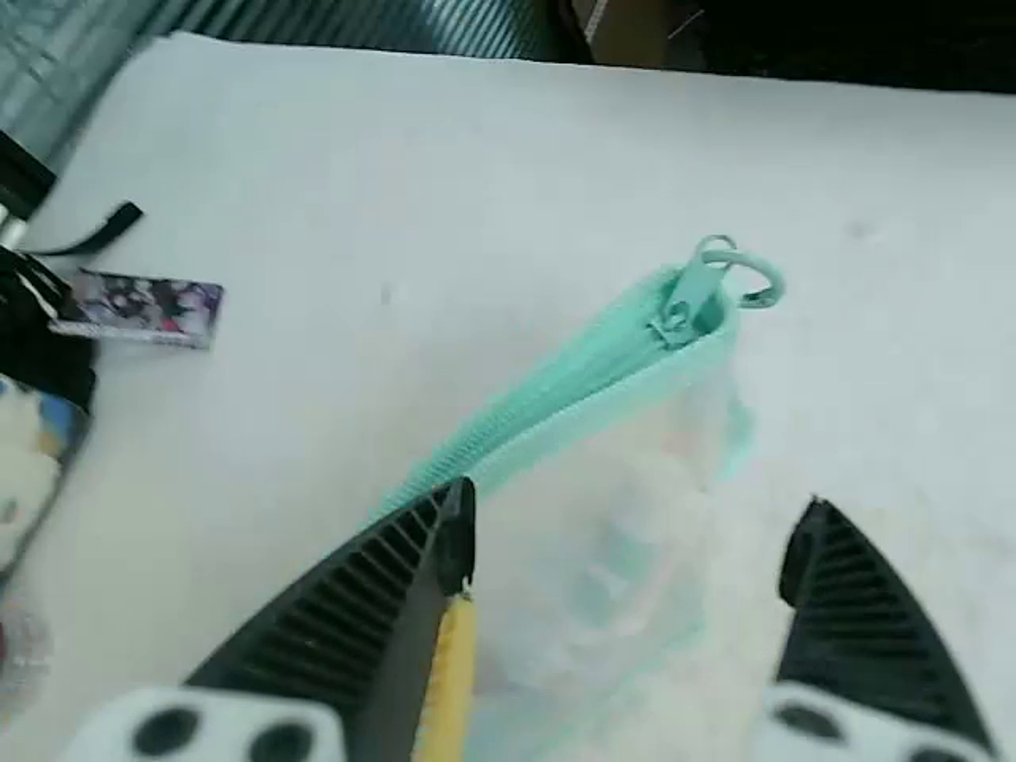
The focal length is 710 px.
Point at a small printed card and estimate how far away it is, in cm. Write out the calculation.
Pixel: (140, 304)
Endpoints: (73, 302), (216, 317)
Size in pixels = √((216 − 73)² + (317 − 302)²) = 144 px
Real size ≈ 9.5 cm
Distance from the camera = focal length × real size ÷ size in pixels = 710 × 9.5 ÷ 144 = 46.8 cm
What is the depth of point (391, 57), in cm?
57.2
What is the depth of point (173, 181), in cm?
58.4
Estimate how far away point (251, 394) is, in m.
0.469
